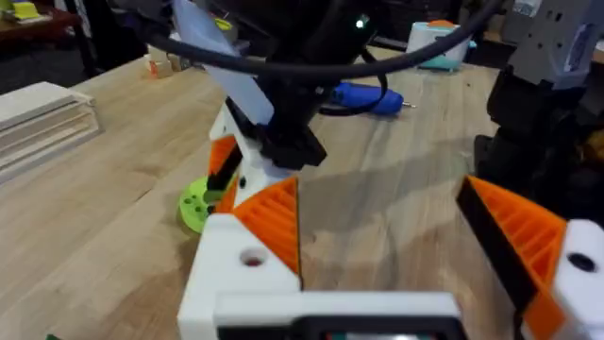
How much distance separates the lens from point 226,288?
0.11 meters

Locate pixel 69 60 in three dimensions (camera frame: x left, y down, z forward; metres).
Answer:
(1.910, -0.933, 2.850)

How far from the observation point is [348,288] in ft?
1.07

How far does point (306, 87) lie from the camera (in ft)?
0.80

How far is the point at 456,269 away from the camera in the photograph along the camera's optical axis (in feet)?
1.15

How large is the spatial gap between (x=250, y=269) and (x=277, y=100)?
158 millimetres

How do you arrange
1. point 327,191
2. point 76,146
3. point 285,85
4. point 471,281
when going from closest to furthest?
point 285,85 < point 471,281 < point 327,191 < point 76,146

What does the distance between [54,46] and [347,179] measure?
366.6 centimetres

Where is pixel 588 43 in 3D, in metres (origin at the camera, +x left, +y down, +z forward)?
(-0.280, -0.125, 0.332)

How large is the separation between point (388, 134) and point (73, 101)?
1.543 ft

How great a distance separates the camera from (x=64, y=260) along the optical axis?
331 millimetres

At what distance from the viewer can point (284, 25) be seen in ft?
0.75

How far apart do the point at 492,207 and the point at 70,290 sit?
340 mm

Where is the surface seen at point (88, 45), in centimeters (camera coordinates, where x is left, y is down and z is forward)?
(132.4, -79.9, 215.2)

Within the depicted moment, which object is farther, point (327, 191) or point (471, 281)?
point (327, 191)

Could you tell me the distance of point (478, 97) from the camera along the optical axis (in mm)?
692

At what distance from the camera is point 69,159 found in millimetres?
456

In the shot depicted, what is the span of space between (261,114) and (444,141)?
0.39 meters

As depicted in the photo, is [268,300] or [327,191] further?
[327,191]

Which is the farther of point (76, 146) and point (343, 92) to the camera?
point (343, 92)

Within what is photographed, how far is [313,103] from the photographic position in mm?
256

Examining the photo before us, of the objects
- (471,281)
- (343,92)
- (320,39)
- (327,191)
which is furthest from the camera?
(343,92)

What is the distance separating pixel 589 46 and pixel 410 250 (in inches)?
10.45
